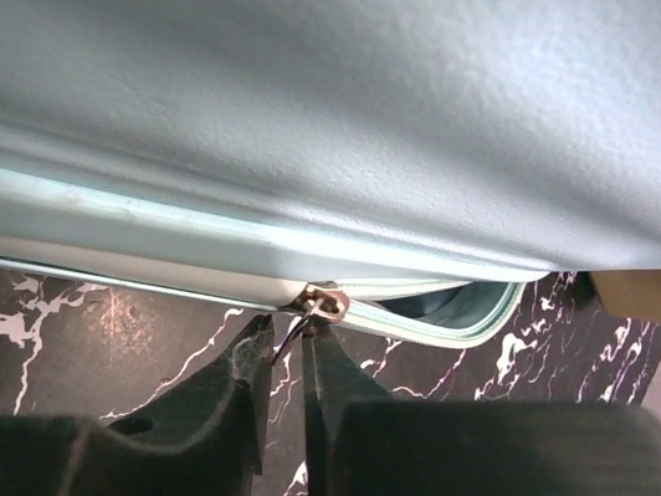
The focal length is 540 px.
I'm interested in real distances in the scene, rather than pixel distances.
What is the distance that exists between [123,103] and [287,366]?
0.216 m

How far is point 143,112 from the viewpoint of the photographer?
8.3 cm

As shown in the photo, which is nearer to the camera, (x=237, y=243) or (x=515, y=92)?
(x=515, y=92)

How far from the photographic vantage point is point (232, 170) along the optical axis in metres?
0.099

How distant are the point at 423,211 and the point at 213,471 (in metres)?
0.075

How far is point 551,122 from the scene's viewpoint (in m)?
0.083

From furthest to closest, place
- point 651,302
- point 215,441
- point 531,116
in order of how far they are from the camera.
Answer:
point 651,302, point 531,116, point 215,441

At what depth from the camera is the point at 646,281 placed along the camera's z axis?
17.01 inches

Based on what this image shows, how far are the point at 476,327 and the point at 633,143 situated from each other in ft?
0.338

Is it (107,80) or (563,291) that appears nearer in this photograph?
(107,80)

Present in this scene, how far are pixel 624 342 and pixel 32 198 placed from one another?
1.900ft

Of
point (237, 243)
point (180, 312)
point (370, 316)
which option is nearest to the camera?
point (237, 243)

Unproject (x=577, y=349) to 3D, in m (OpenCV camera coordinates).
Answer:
(0.220, 0.091, 0.484)

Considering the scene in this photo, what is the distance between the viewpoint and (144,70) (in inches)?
2.94

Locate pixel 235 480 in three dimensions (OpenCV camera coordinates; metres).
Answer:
(-0.013, 0.031, 0.071)

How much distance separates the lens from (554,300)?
17.91 inches

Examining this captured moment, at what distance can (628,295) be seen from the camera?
46.1cm

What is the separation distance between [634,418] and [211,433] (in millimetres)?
48

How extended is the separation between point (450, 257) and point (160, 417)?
0.293ft

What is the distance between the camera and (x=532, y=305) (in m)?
0.432

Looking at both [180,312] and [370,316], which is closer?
[370,316]

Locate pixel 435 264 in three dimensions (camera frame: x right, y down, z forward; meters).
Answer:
(0.027, 0.004, 0.143)

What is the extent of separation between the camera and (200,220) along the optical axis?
11.5 centimetres
